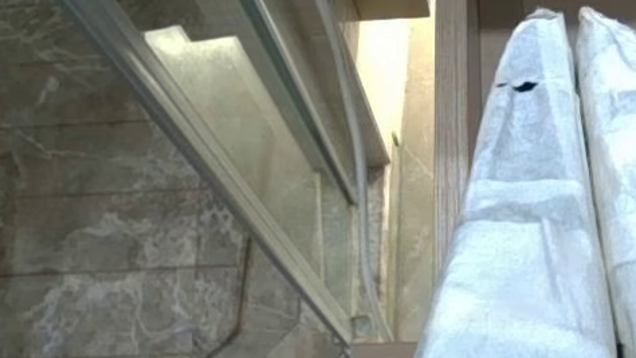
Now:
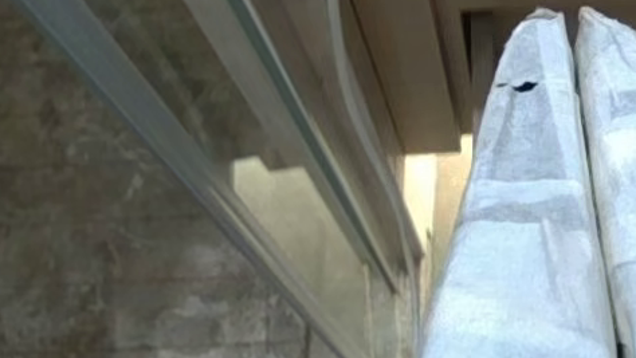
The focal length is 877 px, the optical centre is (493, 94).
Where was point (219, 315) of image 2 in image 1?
[140, 235]
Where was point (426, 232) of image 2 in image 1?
[392, 137]
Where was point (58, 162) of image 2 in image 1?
out of view
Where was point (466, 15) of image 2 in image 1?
out of view
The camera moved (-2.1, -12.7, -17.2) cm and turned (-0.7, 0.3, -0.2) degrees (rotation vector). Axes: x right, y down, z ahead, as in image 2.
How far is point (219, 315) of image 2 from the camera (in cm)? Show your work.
Same point in image 1: (140, 235)
Lens distortion: small
With the camera's turn undone = (140, 235) rotated by (0.7, -0.3, 0.2) degrees = (135, 223)
Parallax in y = 223 - 315 = -92 px
Pixels from centre = 223 - 94 = 129 px
Depth = (focal length * move down - pixels from centre * move ahead) / parallax = (877 * (-12.7) - 129 * (-17.2)) / (-92) = (-11137.9 - (-2218.8)) / (-92) = -8919.1 / (-92) = 96.9 cm
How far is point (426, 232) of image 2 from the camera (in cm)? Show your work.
Same point in image 1: (392, 137)
Lens distortion: small
With the camera's turn undone = (392, 137) rotated by (0.7, -0.3, 0.2) degrees = (387, 126)
Parallax in y = 126 - 232 = -106 px
Pixels from centre = 126 - 94 = 32 px
Depth = (focal length * move down - pixels from centre * move ahead) / parallax = (877 * (-12.7) - 32 * (-17.2)) / (-106) = (-11137.9 - (-550.4)) / (-106) = -10587.5 / (-106) = 99.9 cm
